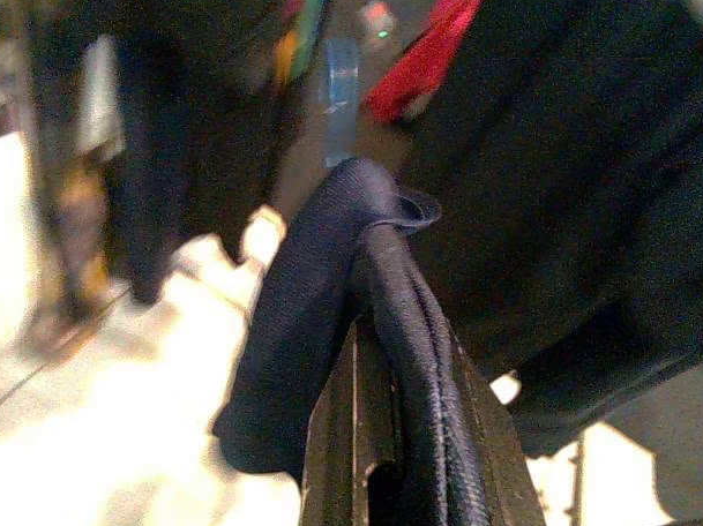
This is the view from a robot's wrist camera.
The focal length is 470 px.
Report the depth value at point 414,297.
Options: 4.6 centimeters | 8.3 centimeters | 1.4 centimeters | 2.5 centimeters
8.3 centimeters
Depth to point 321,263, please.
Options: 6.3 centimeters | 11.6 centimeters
11.6 centimeters
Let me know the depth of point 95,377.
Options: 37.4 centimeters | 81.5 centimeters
81.5 centimeters
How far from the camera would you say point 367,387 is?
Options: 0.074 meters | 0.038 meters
0.074 meters
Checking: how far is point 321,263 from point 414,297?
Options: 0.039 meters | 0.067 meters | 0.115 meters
0.039 meters
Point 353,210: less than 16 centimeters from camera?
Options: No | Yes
Yes
